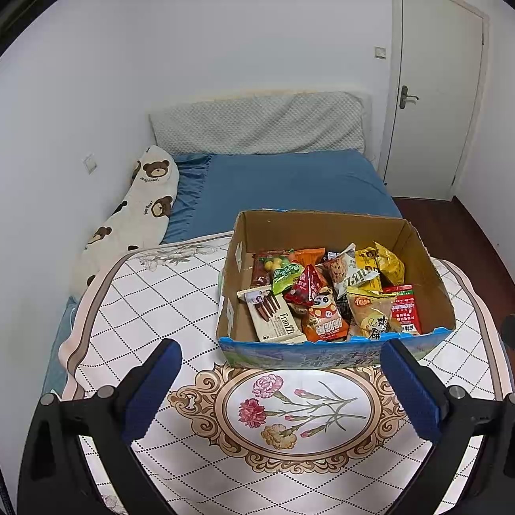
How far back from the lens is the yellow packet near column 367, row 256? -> Roughly 46.6 centimetres
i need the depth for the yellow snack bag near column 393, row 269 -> Roughly 41.0 centimetres
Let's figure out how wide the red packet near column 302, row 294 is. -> Roughly 3.9 centimetres
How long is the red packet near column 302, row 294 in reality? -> Roughly 6.1 centimetres
